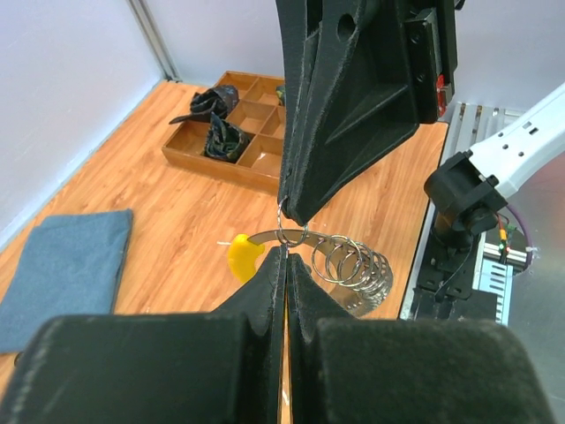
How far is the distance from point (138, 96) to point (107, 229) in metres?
0.420

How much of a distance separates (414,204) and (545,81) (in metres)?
0.330

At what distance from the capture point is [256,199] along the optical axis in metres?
0.628

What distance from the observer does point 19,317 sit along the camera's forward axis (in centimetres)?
53.9

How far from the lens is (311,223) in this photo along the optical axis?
0.580 m

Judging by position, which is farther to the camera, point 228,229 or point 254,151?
point 254,151

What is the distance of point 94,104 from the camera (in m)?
0.770

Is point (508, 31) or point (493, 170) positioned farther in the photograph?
point (508, 31)

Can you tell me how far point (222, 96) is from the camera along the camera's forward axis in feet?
2.238

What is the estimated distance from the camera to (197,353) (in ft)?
0.106

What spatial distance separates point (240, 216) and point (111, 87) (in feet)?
1.589

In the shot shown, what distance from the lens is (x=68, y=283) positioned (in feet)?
1.853

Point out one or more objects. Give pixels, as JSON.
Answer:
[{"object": "small ring", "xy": [292, 234]}]

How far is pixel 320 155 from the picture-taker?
0.149m

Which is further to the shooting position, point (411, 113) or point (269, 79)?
point (269, 79)

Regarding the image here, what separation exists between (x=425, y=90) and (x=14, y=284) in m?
0.698

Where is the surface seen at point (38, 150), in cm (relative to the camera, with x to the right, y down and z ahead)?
(-50.3, -13.0, 68.6)

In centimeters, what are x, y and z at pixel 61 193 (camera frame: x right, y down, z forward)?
(-47.4, -4.4, 71.3)
